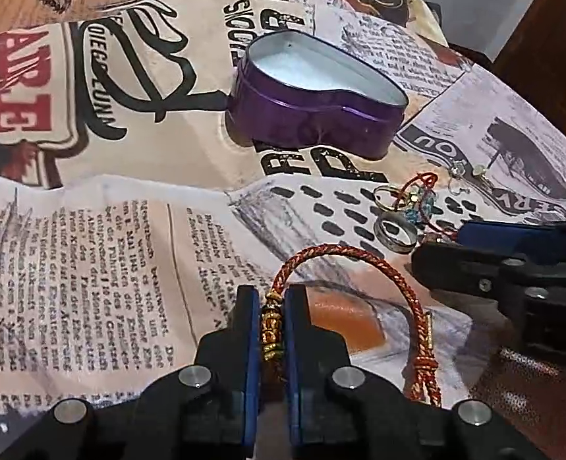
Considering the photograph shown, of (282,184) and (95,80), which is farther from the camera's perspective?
(95,80)

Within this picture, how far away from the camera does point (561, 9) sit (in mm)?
1462

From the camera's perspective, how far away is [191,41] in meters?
0.28

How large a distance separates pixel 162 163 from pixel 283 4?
200 millimetres

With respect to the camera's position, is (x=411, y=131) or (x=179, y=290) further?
(x=411, y=131)

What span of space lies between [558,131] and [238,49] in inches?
13.51

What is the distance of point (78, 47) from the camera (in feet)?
0.69

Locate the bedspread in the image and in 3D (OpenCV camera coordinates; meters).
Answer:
(10, 246), at (-0.099, 0.008, 0.124)

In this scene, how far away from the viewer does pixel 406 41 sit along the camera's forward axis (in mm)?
362

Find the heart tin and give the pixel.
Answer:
[316,101]

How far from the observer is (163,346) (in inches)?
4.99

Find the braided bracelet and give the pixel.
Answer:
(342,292)

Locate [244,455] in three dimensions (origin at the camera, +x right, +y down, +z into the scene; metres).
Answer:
(-0.007, 0.045, 0.071)

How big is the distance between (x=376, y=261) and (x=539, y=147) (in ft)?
0.89

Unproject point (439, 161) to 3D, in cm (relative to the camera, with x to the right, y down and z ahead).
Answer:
(10.1, -4.3, 24.5)

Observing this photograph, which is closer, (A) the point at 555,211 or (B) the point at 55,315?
(B) the point at 55,315

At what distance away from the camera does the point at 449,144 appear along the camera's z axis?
0.26 meters

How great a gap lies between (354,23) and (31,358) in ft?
1.20

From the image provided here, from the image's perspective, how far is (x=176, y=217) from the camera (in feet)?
0.52

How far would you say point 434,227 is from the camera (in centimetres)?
19.4
